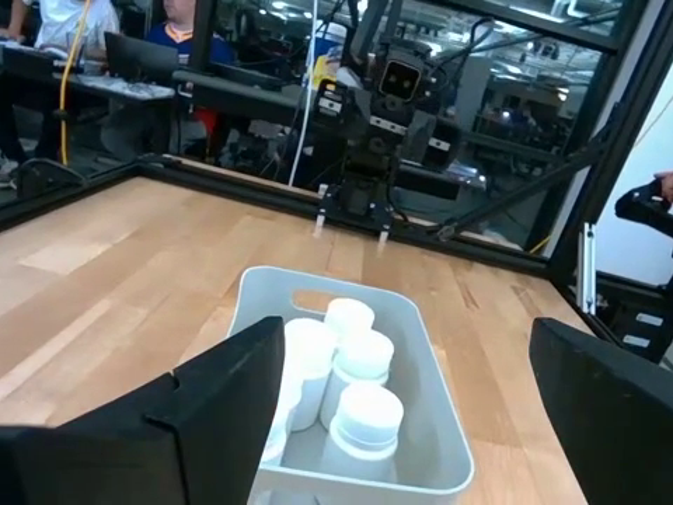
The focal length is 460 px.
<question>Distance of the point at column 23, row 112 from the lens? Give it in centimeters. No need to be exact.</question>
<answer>296 centimeters</answer>
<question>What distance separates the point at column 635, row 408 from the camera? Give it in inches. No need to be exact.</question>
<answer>3 inches</answer>
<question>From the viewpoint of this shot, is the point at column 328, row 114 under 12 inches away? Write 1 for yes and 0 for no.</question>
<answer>0</answer>
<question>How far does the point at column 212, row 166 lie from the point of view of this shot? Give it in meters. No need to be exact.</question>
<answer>0.88 meters</answer>
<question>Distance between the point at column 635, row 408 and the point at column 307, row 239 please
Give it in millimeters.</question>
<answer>617 millimeters</answer>
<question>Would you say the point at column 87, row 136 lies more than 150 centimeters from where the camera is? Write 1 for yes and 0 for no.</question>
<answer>1</answer>
